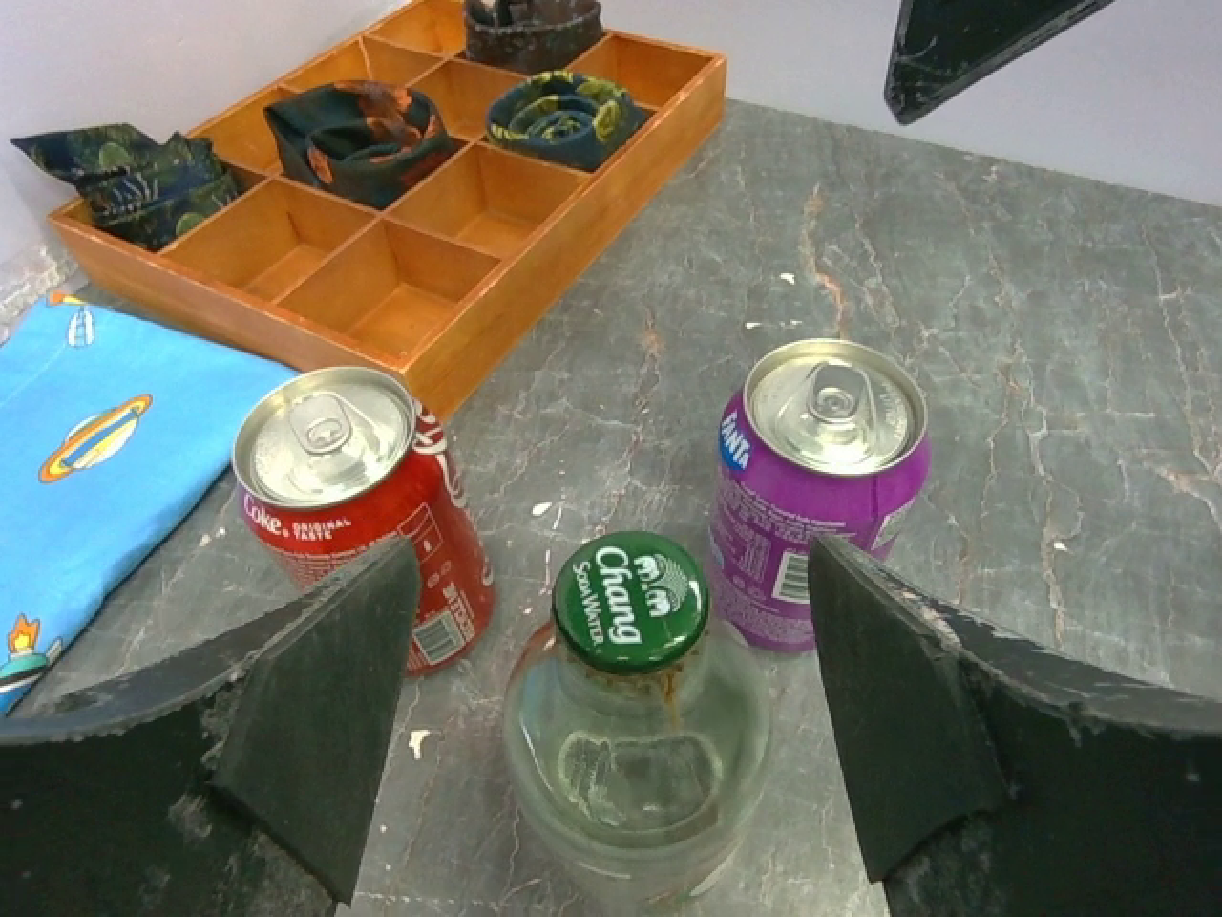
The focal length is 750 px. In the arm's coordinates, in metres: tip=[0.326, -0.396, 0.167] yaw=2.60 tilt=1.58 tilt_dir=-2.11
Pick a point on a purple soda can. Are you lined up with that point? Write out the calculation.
Purple soda can: pixel (825, 444)
Going straight down, the gripper lands at: (640, 785)
Error right in the image ≈ 0.059 m
Error up in the image ≈ 0.060 m
Image right, in the arm's axes = (cos(yaw), sin(yaw)) = (cos(2.60), sin(2.60)) = (-0.857, 0.516)
Image up, in the arm's axes = (-sin(yaw), cos(yaw)) = (-0.516, -0.857)
Move = error right × image right + error up × image up = 0.059 × (-0.857, 0.516) + 0.060 × (-0.516, -0.857) = (-0.082, -0.021) m
New position = tip + move = (0.326, -0.396) + (-0.082, -0.021) = (0.244, -0.417) m
Distance to move = √((-0.082)² + (-0.021)²) = 0.085 m
Lined up (within 0.02 m)? 0.085 ≥ 0.02, so no
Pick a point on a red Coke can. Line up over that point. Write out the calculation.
Red Coke can: pixel (346, 469)
Going straight down, the gripper lands at: (640, 785)
Error right in the image ≈ -0.079 m
Error up in the image ≈ 0.054 m
Image right, in the arm's axes = (cos(yaw), sin(yaw)) = (cos(2.60), sin(2.60)) = (-0.857, 0.516)
Image up, in the arm's axes = (-sin(yaw), cos(yaw)) = (-0.516, -0.857)
Move = error right × image right + error up × image up = -0.079 × (-0.857, 0.516) + 0.054 × (-0.516, -0.857) = (0.040, -0.087) m
New position = tip + move = (0.326, -0.396) + (0.040, -0.087) = (0.366, -0.483) m
Distance to move = √(0.040² + (-0.087)²) = 0.096 m
Already lined up (within 0.02 m)? 0.096 ≥ 0.02, so no
